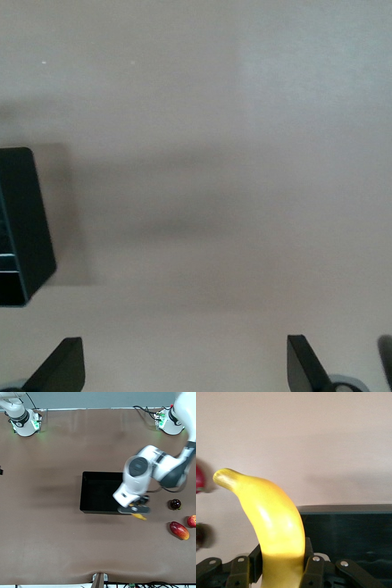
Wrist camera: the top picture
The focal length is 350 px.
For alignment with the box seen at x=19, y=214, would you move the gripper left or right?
Left.

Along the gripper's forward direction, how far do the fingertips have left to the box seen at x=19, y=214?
Roughly 347 mm.

